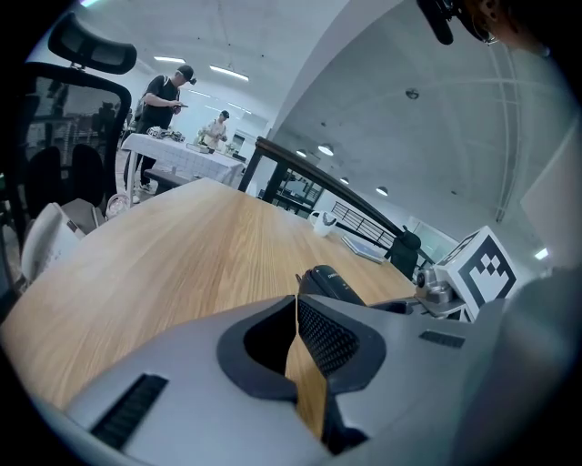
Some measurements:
- Hey, which is nearer the camera, the spot at (329, 285) or pixel (309, 309)?
= pixel (309, 309)
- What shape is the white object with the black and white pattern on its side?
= It is shaped like a cube.
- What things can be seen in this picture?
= There is a wooden table, a gripper, a mesh-backed chair, a white mug, a patterned cube, ceiling lights and people standing by another table.
- which one is more distant pixel (173, 197) or pixel (339, 124)
= pixel (339, 124)
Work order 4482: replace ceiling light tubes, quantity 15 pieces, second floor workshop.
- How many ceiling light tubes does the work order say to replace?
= The work order says to replace 15 pieces.
- What's the z-distance of pixel (373, 232) from the camera? [m] Round it. Digits only.
= 5.8
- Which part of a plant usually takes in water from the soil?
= The roots
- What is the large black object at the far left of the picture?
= It is an office chair with a mesh back and a headrest.
